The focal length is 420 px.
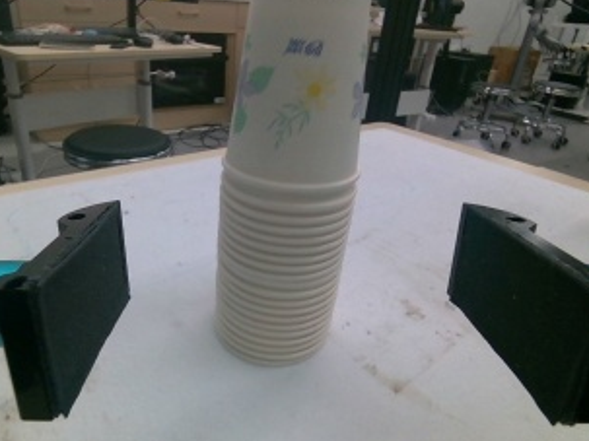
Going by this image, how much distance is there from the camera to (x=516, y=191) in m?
0.55

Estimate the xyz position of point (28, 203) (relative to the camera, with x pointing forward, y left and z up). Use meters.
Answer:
(0.373, 0.252, 0.017)

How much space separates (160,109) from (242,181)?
2678 millimetres

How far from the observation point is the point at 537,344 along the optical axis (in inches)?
3.22

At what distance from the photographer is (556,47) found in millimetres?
3697

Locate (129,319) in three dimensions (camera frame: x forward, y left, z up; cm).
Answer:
(25.8, 10.5, -6.3)

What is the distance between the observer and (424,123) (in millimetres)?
3436

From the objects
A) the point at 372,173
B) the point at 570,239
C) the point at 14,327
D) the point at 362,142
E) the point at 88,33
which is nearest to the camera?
the point at 14,327

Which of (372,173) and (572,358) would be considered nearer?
(572,358)

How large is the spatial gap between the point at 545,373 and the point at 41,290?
88 mm

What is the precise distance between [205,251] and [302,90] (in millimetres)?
193

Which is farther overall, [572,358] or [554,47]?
[554,47]

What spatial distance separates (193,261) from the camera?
1.060ft

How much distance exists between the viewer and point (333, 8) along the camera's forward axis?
0.557 ft

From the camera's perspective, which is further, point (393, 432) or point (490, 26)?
point (490, 26)

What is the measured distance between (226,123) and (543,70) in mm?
2987

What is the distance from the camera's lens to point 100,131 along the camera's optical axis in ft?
4.10

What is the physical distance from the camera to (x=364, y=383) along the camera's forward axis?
23.9 centimetres

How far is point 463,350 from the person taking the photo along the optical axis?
274 mm

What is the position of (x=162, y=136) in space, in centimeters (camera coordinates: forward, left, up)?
(126.1, 40.7, 25.7)

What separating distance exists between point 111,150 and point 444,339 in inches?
41.73

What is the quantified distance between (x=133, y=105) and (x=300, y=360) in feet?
6.49

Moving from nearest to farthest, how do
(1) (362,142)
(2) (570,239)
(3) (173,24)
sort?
(2) (570,239) < (1) (362,142) < (3) (173,24)
